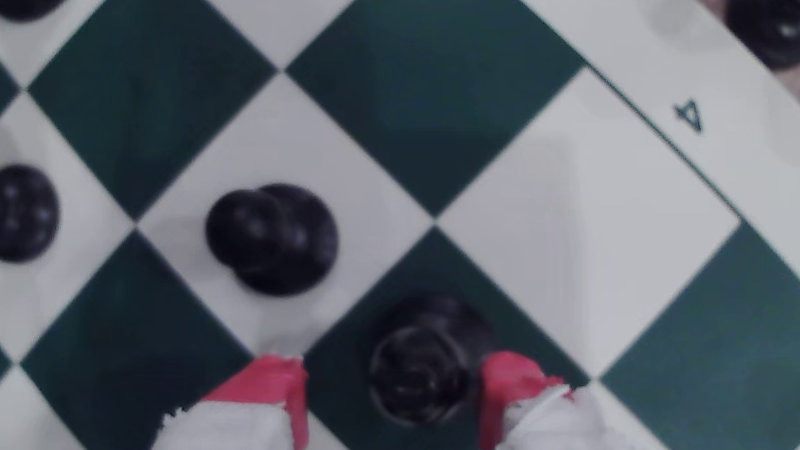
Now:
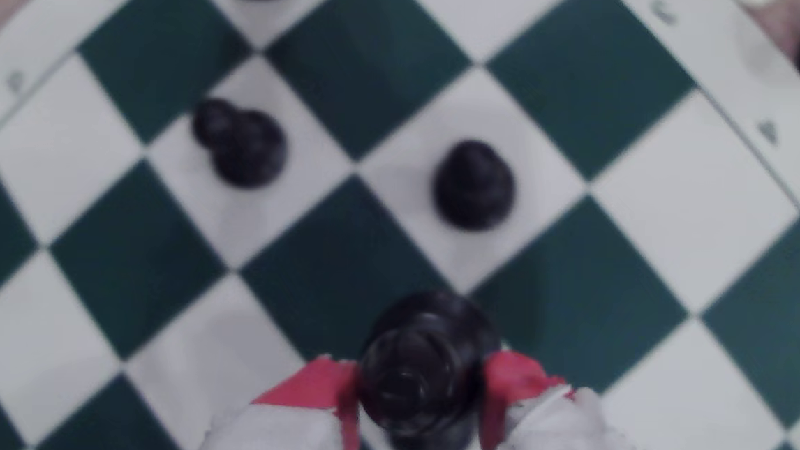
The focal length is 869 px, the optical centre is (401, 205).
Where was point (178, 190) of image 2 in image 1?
out of view
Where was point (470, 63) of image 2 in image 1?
[272, 70]
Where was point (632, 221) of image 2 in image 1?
[504, 261]
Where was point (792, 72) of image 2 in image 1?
[720, 30]
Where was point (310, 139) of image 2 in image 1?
[83, 193]
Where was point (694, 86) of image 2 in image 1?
[582, 64]
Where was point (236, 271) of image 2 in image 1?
[19, 363]
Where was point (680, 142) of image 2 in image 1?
[565, 144]
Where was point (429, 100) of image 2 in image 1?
[221, 124]
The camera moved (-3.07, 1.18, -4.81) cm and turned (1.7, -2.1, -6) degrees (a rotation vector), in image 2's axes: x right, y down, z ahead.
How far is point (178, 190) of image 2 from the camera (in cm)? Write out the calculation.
Match in image 1: out of view, so can't triangulate
Depth ~ 20.1 cm
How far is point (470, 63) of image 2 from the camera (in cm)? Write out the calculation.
Match in image 1: (272, 70)
Lens distortion: small
With the camera's turn undone = (272, 70) rotated by (-1.7, 2.1, 6) degrees = (318, 86)
Shift in x = 318 - 470 = -152 px
Pixels from centre = 318 - 401 = -83 px
Depth = (focal length * move right - pixels from centre * move ahead) / shift = (869 * (-3.07) - (-83) * (-4.81)) / (-152) = (-2667.83 - 399.23) / (-152) = -3067.06 / (-152) = 20.2 cm
